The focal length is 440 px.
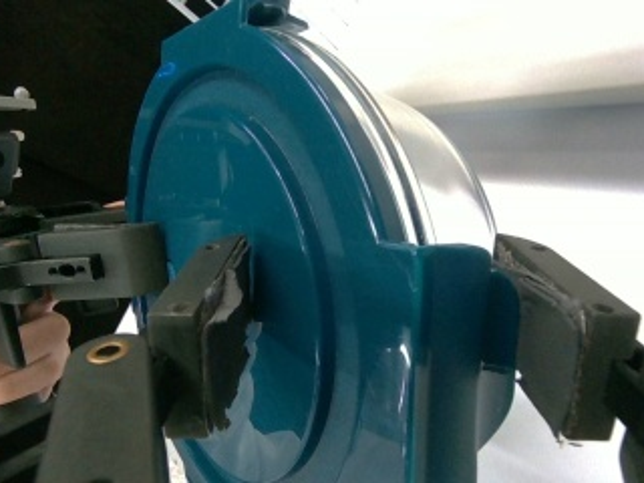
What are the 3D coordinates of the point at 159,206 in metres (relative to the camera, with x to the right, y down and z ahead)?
(-0.063, -0.014, 0.173)

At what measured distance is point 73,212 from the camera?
22.0 centimetres

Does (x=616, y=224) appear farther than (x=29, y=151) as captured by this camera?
No

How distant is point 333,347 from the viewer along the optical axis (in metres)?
0.083

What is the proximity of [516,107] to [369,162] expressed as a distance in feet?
0.656

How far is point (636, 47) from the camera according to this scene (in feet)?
0.653

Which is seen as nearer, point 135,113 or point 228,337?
point 228,337

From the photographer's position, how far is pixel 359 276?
0.075 meters

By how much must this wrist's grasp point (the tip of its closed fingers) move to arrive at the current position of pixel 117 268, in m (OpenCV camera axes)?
(-0.075, 0.002, 0.025)

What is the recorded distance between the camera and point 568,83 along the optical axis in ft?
0.706

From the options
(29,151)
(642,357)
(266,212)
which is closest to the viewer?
(642,357)

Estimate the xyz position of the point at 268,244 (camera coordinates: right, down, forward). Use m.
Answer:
(-0.011, 0.001, 0.095)

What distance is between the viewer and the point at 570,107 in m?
0.222

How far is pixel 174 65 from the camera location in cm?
14.4

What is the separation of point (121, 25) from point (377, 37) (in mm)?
941

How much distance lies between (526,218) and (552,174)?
2.6 centimetres

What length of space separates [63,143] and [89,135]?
6.1cm

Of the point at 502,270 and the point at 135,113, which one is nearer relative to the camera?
the point at 502,270

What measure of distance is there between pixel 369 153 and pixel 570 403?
52 millimetres

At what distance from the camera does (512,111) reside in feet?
0.800

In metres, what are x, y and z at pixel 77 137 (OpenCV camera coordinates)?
(-0.592, -0.251, 1.070)

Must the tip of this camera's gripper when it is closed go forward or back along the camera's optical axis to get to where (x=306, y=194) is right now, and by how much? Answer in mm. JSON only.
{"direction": "back", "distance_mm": 28}

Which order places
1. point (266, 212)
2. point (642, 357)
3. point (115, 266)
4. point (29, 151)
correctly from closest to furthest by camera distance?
point (642, 357)
point (266, 212)
point (115, 266)
point (29, 151)

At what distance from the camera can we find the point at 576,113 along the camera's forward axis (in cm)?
22.1

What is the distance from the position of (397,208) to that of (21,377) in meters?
0.215

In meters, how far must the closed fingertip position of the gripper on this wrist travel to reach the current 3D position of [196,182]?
0.062

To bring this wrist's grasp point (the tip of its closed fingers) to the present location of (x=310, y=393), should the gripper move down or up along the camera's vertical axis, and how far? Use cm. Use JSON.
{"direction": "down", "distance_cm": 2.4}
